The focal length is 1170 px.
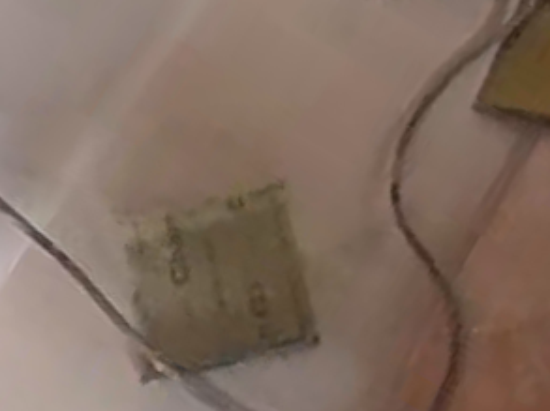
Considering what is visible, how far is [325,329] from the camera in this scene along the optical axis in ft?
2.403

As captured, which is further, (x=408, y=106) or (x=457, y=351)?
(x=408, y=106)

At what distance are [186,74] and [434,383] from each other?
0.288 m

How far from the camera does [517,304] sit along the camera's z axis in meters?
0.742

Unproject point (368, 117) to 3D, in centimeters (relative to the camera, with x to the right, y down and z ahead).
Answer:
(7.0, -6.5, 86.4)

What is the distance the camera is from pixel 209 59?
848 millimetres

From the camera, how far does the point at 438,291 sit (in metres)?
0.744

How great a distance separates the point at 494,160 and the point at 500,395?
153 millimetres

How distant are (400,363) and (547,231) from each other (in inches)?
5.12

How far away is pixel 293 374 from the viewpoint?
0.723 meters

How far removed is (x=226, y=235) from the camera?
30.22 inches

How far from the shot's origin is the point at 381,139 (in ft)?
2.837

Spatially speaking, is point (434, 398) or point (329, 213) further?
point (329, 213)

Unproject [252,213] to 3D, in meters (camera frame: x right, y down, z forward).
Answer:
(-0.015, 0.005, 0.778)

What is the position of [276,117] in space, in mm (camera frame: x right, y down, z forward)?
(1, -65, 857)

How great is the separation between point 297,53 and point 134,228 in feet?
0.602

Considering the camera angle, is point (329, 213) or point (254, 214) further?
point (329, 213)

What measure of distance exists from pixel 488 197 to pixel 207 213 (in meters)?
0.185

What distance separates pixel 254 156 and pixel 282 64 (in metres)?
0.071

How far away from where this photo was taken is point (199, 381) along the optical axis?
2.388 ft

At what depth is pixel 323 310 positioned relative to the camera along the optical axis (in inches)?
29.05
